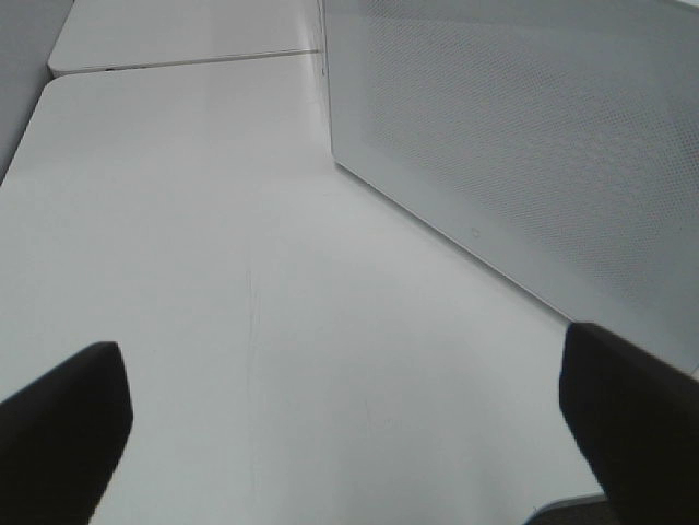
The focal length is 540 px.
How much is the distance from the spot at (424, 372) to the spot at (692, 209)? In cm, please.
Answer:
About 20.5 centimeters.
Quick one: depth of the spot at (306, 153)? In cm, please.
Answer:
Maybe 58.8 centimeters.
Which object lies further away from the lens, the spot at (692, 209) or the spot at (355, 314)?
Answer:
The spot at (355, 314) is further.
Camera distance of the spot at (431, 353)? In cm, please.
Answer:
41.4 centimeters from the camera.
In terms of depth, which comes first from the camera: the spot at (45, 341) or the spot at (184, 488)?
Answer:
Closer: the spot at (184, 488)
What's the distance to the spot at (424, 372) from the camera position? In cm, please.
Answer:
I'd estimate 40.4 centimeters.
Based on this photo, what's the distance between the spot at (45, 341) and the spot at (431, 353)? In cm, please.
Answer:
Best guess: 30.8 centimeters.
